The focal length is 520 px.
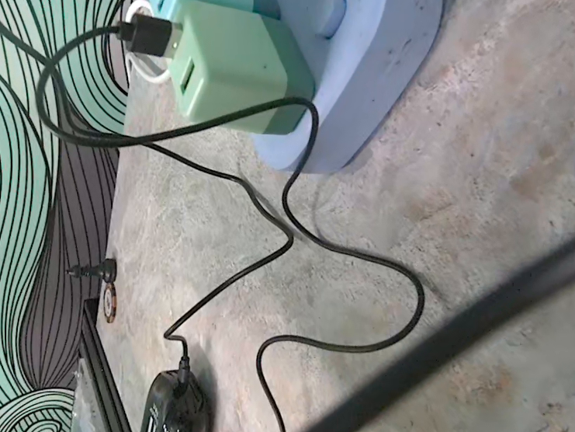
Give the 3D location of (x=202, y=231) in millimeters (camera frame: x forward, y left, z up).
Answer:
(337, 55, -9)

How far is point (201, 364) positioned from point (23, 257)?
0.340m

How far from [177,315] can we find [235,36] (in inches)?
8.93

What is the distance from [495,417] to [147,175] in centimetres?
35.1

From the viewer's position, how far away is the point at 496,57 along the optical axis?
0.162 metres

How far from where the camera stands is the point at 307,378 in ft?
0.759

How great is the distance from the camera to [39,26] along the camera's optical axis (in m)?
0.491

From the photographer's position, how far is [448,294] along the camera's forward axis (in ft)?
0.567

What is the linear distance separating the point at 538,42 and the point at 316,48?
0.242ft

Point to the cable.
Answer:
[554,275]

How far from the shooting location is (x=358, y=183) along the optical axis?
0.209m

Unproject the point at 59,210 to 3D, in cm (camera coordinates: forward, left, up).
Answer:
(56.1, 25.1, 0.5)

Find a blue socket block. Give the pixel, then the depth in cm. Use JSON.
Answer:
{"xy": [352, 25], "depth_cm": 17.7}

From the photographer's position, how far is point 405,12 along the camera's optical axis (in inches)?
6.67

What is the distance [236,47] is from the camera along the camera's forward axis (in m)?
0.187

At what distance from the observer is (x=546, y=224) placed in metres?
0.147

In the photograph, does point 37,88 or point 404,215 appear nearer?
point 404,215

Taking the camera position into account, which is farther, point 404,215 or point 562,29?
point 404,215

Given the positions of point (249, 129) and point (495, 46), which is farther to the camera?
point (249, 129)
